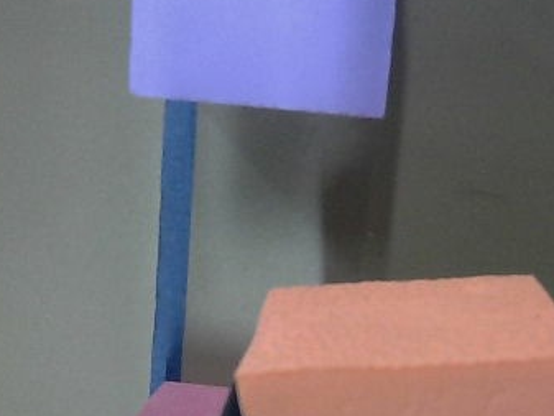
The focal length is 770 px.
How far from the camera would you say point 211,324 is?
0.250 meters

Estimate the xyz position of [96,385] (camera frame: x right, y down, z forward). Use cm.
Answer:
(-5.8, 5.8, 25.7)

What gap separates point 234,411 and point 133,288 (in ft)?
0.414

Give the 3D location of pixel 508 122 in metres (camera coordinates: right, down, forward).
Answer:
(0.071, -0.026, 0.229)

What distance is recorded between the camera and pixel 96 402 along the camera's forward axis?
0.846 ft

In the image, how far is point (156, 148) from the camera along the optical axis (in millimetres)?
243

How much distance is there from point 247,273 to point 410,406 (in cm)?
13.3

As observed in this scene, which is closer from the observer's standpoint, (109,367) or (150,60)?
(150,60)

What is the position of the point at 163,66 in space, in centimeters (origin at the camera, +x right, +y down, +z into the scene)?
(-2.5, -3.2, 17.6)

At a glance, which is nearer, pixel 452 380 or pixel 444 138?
pixel 452 380

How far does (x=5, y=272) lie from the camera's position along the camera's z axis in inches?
10.07

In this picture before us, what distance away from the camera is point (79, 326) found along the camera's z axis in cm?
25.5

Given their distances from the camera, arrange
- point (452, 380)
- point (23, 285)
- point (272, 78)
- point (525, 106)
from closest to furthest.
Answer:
point (452, 380)
point (272, 78)
point (525, 106)
point (23, 285)

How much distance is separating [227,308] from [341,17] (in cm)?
11.3

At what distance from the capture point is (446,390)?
4.57 inches

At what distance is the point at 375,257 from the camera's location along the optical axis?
0.240m

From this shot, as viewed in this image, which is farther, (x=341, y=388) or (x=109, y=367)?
(x=109, y=367)

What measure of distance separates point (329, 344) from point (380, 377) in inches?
0.51

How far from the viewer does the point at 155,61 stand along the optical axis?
0.176 m

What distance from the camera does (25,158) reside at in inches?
9.81

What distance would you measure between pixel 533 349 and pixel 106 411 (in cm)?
17.5

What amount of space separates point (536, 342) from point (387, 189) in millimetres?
120

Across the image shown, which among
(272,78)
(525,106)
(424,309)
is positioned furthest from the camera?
(525,106)
